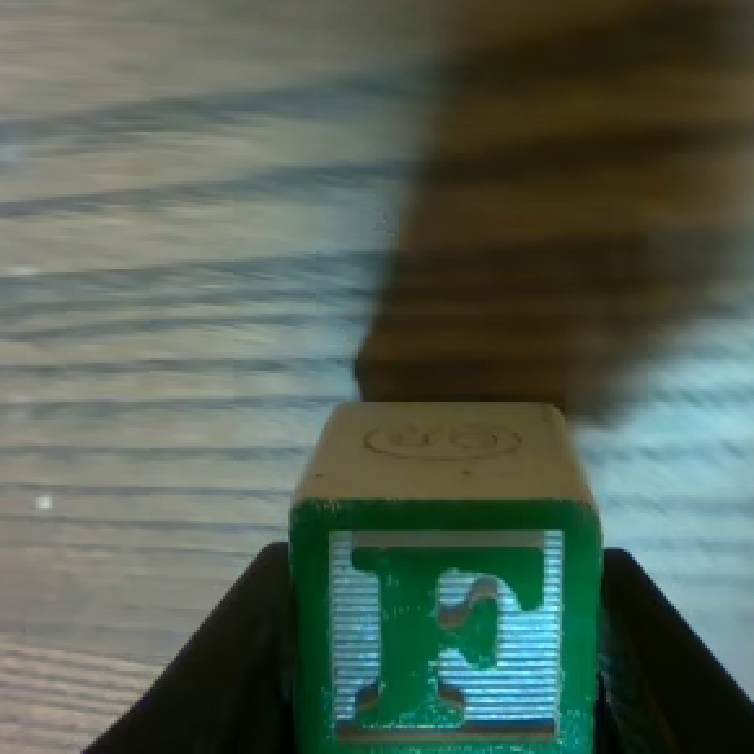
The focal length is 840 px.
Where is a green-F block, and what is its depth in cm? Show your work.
Pixel: (444, 511)
Edges: (294, 579), (599, 579)
Apparent size = 599 - 294 = 305 px
Real size ≈ 2.7 cm
Depth = focal length · real size / apparent size = 840 · 2.7 / 305 = 7.4 cm
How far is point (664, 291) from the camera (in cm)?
10.0
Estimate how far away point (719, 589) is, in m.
0.123
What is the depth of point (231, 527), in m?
0.132
